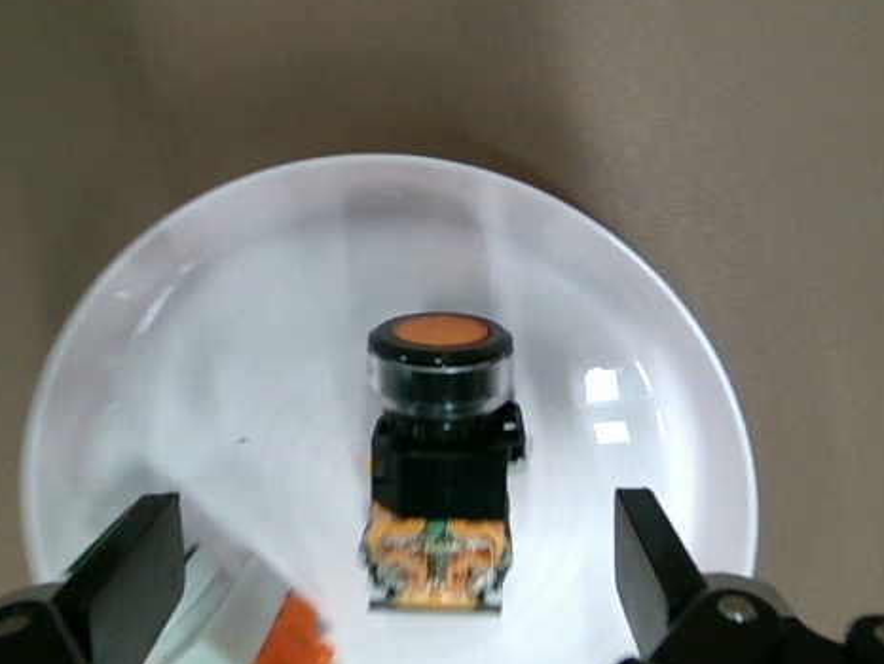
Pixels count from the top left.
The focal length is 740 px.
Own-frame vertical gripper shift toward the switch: up
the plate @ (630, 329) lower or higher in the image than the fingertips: higher
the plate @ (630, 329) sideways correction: 2 inches right
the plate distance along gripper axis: 1 inch
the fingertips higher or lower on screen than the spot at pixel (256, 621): higher
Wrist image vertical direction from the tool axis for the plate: up
